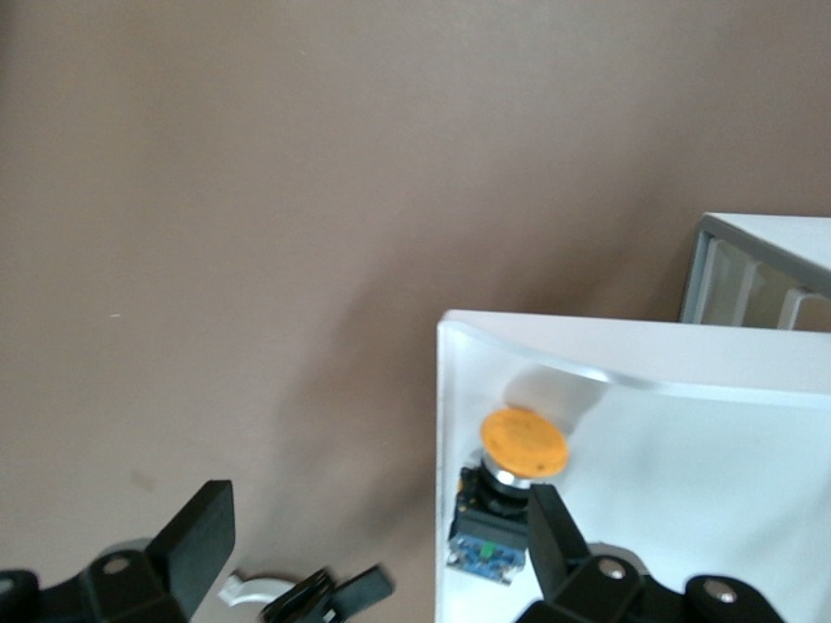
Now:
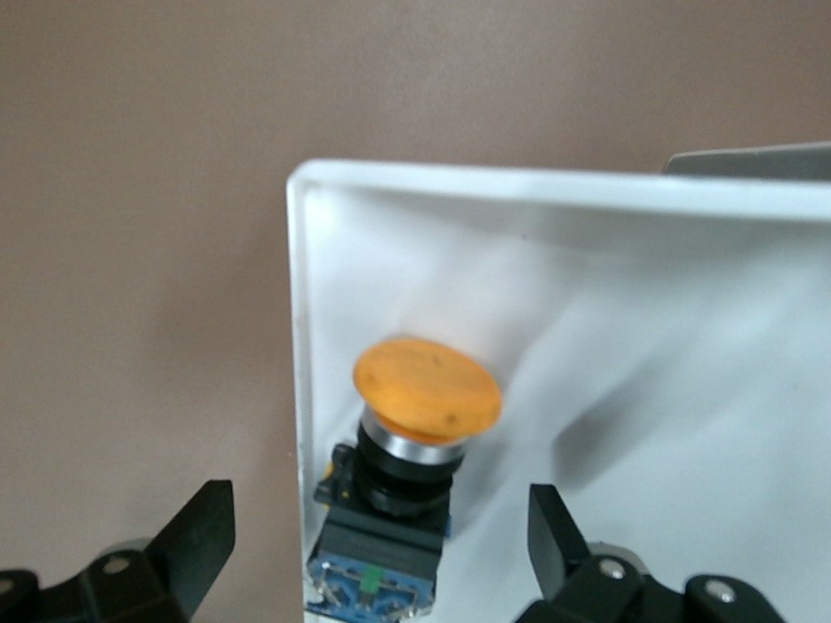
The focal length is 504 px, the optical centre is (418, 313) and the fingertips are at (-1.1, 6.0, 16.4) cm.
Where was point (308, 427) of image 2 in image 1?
[447, 458]
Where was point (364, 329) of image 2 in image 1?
[483, 401]
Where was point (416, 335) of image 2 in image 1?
[514, 405]
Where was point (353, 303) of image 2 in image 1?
[477, 385]
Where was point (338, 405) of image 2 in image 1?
[465, 442]
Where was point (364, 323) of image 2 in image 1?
[483, 398]
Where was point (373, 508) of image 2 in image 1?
[490, 510]
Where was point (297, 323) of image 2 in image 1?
[441, 400]
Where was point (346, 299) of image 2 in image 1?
[472, 383]
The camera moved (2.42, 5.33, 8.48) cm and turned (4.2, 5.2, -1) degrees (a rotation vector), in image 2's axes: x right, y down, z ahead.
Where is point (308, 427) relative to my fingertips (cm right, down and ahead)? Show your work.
Same point in image 1: (447, 458)
Lens distortion: small
Without the rotation = (447, 458) rotated by (-4.2, -5.2, 1) degrees = (398, 499)
Disparity in x = 398 - 308 = 90 px
Pixels from centre = 398 - 418 = -20 px
Depth = (focal length * move right - pixels from centre * move ahead) / disparity = (504 * 2.42 - (-20) * 8.48) / 90 = (1219.68 - (-169.6)) / 90 = 1389.28 / 90 = 15.4 cm
Right of the camera = (x - centre x) * depth / focal length = (308 - 418) * 15.4 / 504 = -3.4 cm
Down from the camera = (y - centre y) * depth / focal length = (427 - 313) * 15.4 / 504 = 3.5 cm
From the fingertips = (right, down, depth) - fingertips = (-3.4, 3.5, 15.4) - (-1.1, 6.0, 16.4) = (-2.3, -2.5, -1.0) cm
Is that point where the fingertips would close? no
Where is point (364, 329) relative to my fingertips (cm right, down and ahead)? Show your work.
Same point in image 1: (483, 401)
Lens distortion: small
Without the rotation = (483, 401) rotated by (-4.2, -5.2, 1) degrees = (436, 440)
Disparity in y = 440 - 329 = 111 px
Pixels from centre = 440 - 313 = 127 px
Depth = (focal length * move down - pixels from centre * move ahead) / disparity = (504 * 5.33 - 127 * 8.48) / 111 = (2686.32 - 1076.96) / 111 = 1609.36 / 111 = 14.5 cm
Right of the camera = (x - centre x) * depth / focal length = (364 - 418) * 14.5 / 504 = -1.6 cm
Down from the camera = (y - centre y) * depth / focal length = (329 - 313) * 14.5 / 504 = 0.5 cm
From the fingertips = (right, down, depth) - fingertips = (-1.6, 0.5, 14.5) - (-1.1, 6.0, 16.4) = (-0.5, -5.5, -1.9) cm
Is that point where the fingertips would close? no
